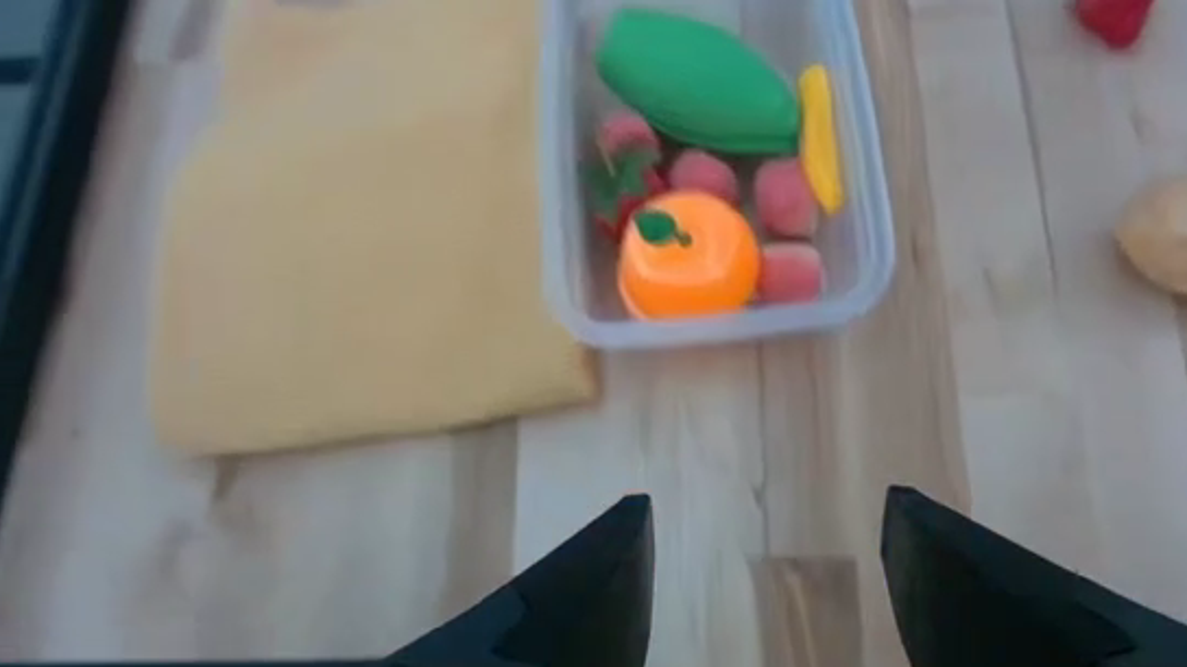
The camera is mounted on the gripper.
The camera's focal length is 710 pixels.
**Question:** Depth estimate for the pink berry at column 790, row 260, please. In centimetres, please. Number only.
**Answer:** 27.3

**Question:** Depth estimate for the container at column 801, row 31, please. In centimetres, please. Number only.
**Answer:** 33.2

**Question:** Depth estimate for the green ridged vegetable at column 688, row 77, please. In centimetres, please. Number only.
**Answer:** 27.9

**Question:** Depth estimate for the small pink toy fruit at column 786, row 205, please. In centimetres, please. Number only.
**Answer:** 28.0

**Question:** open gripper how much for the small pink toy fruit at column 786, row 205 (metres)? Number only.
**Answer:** 0.023

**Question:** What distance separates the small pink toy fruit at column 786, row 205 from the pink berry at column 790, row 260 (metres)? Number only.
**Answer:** 0.024

